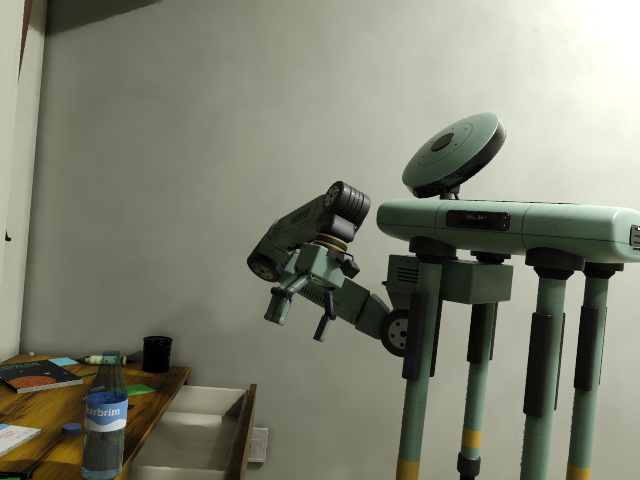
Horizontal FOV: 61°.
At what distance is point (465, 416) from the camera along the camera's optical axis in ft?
4.235

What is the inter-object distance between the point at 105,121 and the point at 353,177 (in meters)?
0.743

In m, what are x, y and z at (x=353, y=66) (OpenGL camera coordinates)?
(0.100, 0.517, -1.626)

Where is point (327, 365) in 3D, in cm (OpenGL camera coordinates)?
(2.3, -37.8, -164.3)

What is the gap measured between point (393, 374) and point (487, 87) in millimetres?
916

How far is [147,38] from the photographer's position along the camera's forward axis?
1.588 meters

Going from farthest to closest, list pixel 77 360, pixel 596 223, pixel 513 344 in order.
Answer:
pixel 513 344
pixel 77 360
pixel 596 223

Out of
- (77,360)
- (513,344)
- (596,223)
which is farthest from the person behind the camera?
(513,344)

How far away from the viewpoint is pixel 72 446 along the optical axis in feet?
3.305

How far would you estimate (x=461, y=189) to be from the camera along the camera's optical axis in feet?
5.427

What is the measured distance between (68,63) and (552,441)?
184.4 centimetres

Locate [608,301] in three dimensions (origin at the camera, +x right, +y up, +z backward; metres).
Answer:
(0.895, -0.191, -1.691)

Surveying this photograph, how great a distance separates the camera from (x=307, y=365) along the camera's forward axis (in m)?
1.639

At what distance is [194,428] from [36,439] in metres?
0.476

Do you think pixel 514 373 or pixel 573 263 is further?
pixel 514 373

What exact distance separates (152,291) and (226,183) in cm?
38.6

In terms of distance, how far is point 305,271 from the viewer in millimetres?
962

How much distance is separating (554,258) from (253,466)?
1152mm

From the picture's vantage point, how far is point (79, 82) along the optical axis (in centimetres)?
157.9

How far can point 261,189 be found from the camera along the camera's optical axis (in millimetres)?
1618

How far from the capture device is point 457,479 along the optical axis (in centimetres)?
167.6

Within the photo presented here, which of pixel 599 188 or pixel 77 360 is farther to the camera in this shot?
pixel 599 188
